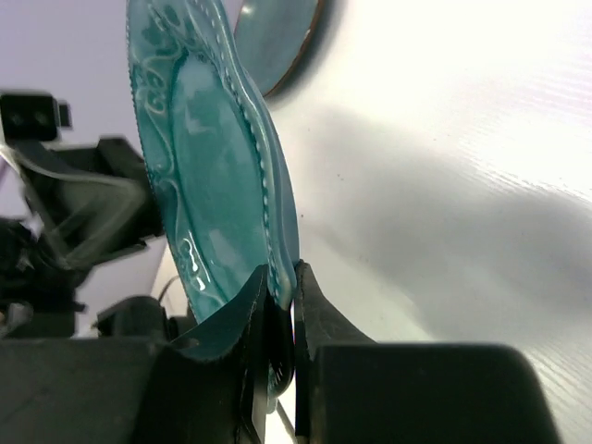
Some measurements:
Say which is nearer to the lens: the spot at 518,101 or the spot at 344,91.
the spot at 518,101
Depth reading at the spot at 543,91? Measure in cm. Spell it out.
twenty-two centimetres
The spot at 180,116 — depth? Measure in cm. Spell it out.
twenty-one centimetres
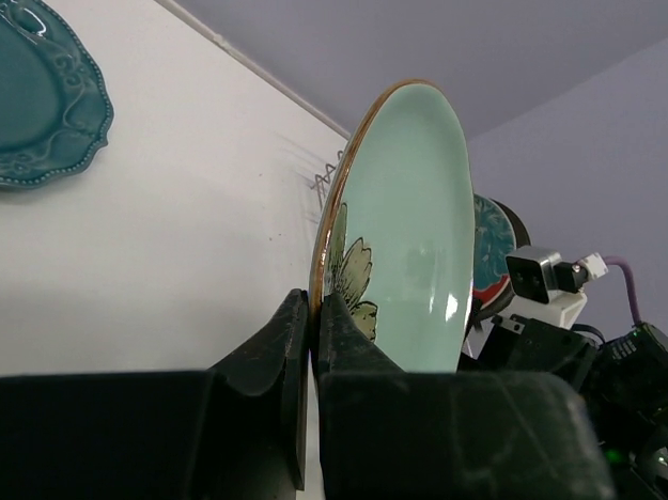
Say which is nearer to the lens: the spot at 538,363 or the spot at 392,6.
the spot at 538,363
Depth reading at the spot at 250,79? Measure in cm. Spell it out.
sixty-two centimetres
The spot at 410,232 — depth? Measure in cm. Spell it out.
twenty-one centimetres
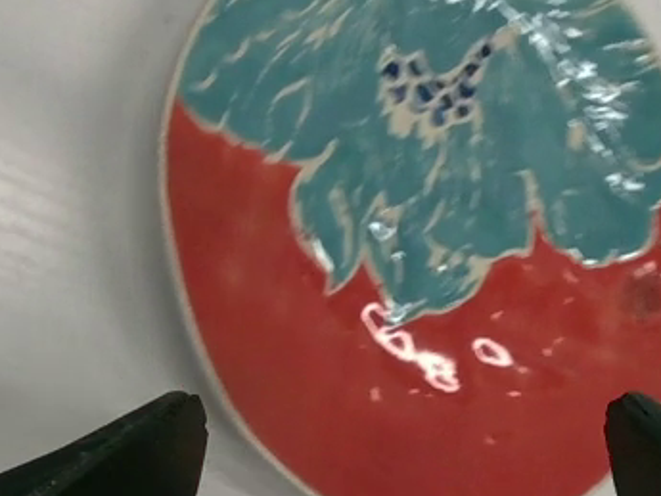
Say which is nearer to the lens: the spot at 158,456 or the spot at 364,387.
the spot at 158,456
Depth reading at the spot at 142,67? Measure in cm. Spell it out.
twenty-three centimetres
The spot at 499,131 — depth? Measure in cm. Spell it out.
twenty-seven centimetres
